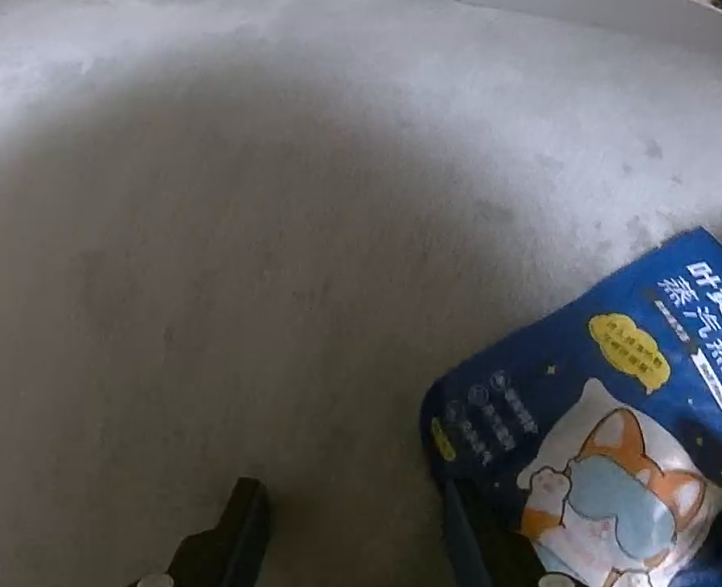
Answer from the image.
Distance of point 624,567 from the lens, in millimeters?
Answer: 96 mm.
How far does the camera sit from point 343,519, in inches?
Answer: Around 4.2 in.
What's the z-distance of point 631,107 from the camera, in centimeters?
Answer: I'd say 18.4 cm.
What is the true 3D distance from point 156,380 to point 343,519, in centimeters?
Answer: Roughly 6.4 cm.
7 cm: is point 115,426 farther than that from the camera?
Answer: Yes
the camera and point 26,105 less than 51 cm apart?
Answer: Yes
